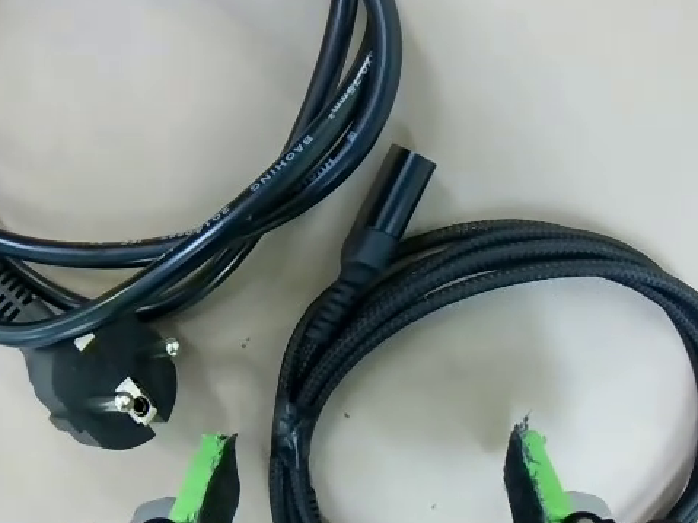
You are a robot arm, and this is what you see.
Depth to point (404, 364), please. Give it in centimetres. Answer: About 15.3 centimetres from the camera.
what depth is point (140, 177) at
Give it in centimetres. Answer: 14.1 centimetres, roughly.
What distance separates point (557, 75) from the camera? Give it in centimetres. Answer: Its depth is about 13.5 centimetres.
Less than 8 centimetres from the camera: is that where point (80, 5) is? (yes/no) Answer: no
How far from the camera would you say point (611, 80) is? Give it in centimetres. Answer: About 13.5 centimetres.
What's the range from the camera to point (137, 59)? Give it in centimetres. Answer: Maybe 13.4 centimetres.
